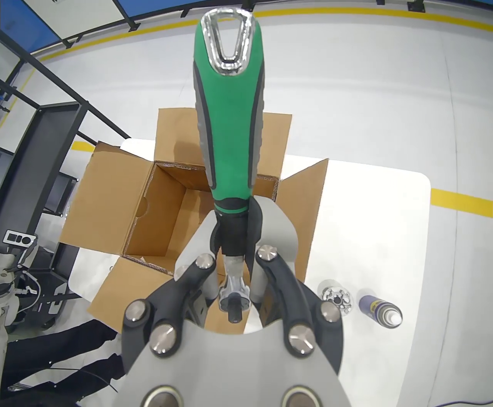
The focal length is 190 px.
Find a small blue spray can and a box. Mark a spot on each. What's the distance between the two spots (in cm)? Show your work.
Small blue spray can: at (379, 308), depth ≈ 33.1 cm
Box: at (111, 200), depth ≈ 39.7 cm
Gap across the image ≈ 57.1 cm
Depth gap = 39.7 − 33.1 = 6.6 cm
Distance = √(gap across the image² + depth gap²) = √(57.1² + 6.6²) = 57.5 cm
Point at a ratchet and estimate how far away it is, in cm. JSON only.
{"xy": [227, 115], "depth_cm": 8.2}
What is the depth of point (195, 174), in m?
0.455
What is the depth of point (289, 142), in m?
1.205
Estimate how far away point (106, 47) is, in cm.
208.6
